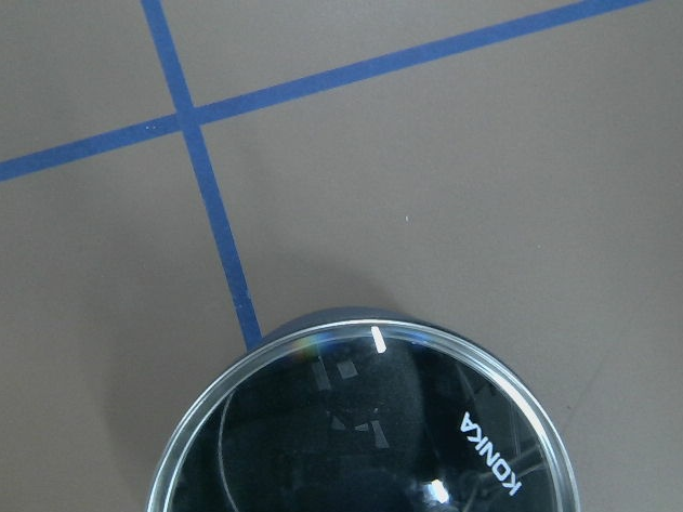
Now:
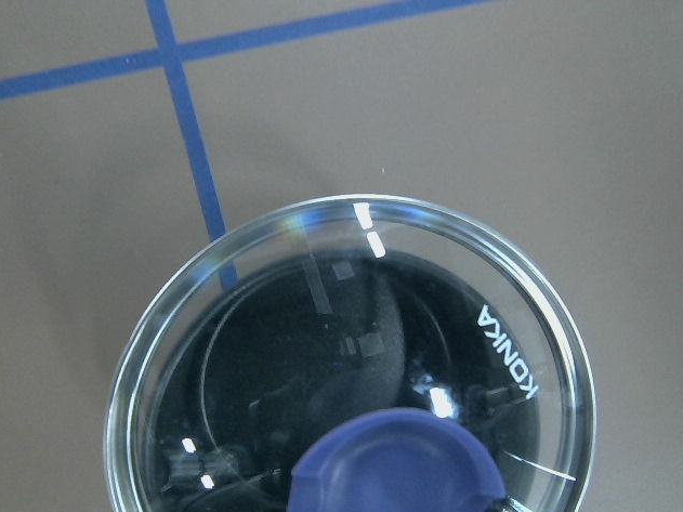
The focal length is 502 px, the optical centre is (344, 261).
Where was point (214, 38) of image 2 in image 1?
[231, 99]
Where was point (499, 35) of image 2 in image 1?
[522, 72]
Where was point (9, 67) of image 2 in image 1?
[36, 141]
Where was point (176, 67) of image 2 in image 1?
[195, 130]
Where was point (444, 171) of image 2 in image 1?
[471, 216]
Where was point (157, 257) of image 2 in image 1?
[181, 318]
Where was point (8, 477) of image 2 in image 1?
out of view
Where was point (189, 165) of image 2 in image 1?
[210, 225]
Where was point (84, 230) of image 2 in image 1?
[110, 295]
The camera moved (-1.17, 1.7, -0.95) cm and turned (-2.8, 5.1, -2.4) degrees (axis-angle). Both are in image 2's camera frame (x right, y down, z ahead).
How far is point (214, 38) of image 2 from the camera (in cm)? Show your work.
In image 1: (231, 99)
Lens distortion: small
With the camera's turn undone = (231, 99) rotated by (2.8, -5.1, 2.4) degrees = (188, 61)
Shift in x = 188 - 214 = -26 px
Pixels from centre = 188 - 344 = -156 px
Depth = (focal length · move right - pixels from centre · move ahead) / shift = (502 · (-1.17) - (-156) · (-0.95)) / (-26) = (-587.34 - 148.2) / (-26) = -735.54 / (-26) = 28.3 cm
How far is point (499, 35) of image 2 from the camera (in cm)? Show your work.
In image 1: (522, 72)
Lens distortion: small
With the camera's turn undone = (522, 72) rotated by (2.8, -5.1, 2.4) degrees = (484, 56)
Shift in y = 56 - 35 = 21 px
Pixels from centre = 56 - 261 = -205 px
Depth = (focal length · move down - pixels from centre · move ahead) / shift = (502 · 1.7 - (-205) · (-0.95)) / 21 = (853.4 - 194.75) / 21 = 658.65 / 21 = 31.4 cm
